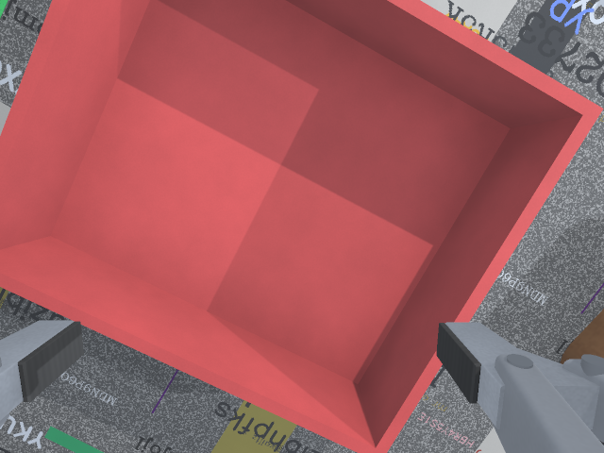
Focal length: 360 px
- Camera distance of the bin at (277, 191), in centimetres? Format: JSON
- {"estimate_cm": 23.7}
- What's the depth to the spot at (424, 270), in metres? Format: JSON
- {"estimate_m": 0.247}
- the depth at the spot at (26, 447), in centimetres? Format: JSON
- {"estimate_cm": 27.0}
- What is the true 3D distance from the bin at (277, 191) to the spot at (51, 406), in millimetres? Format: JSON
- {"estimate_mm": 230}
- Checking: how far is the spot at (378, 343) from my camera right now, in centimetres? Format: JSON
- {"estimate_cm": 25.5}
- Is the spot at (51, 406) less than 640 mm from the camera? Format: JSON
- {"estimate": true}
